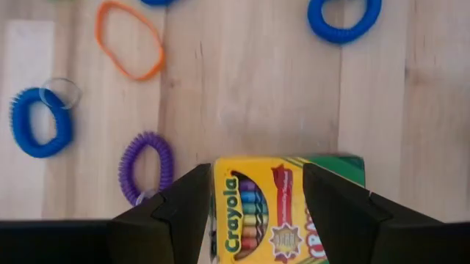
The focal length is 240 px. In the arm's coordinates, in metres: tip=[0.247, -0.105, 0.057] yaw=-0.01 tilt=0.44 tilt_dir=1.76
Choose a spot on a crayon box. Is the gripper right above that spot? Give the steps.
Crayon box: pixel (266, 234)
Spot straight below the gripper: (259, 169)
Offset right in the image ~ 0.004 m
Offset up in the image ~ -0.041 m
Image right, in the arm's axes = (cos(yaw), sin(yaw)) = (cos(-0.01), sin(-0.01)) = (1.000, -0.010)
Image up, in the arm's axes = (-sin(yaw), cos(yaw)) = (0.010, 1.000)
Move = offset right * image right + offset up * image up = 0.004 * (1.000, -0.010) + (-0.041) * (0.010, 1.000) = (0.004, -0.041) m
Target = tip + move = (0.247, -0.105) + (0.004, -0.041) = (0.251, -0.146) m
Length of the move = sqrt(0.004**2 + (-0.041)**2) = 0.041 m
Lined up (within 0.02 m)? 0.041 >= 0.02, so no
